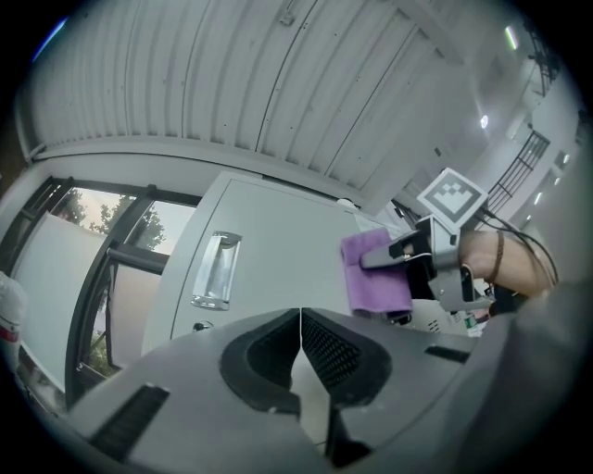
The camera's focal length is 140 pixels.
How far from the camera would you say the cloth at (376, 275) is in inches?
7.7
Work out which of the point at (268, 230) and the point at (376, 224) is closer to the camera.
point at (268, 230)
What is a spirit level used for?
A spirit level is used to check whether a surface is perfectly horizontal or vertical.
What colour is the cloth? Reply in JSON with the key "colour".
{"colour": "purple"}
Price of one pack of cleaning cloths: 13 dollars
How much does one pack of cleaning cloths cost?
One pack of cleaning cloths costs 13 dollars.
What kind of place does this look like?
It looks like an indoor space with pale ribbed panels overhead and dark-framed windows.
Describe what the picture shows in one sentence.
A wide-angle view past a gripper's jaws shows a second gripper, with a person's arm behind it, holding a cloth against a pale cabinet with a recessed handle.
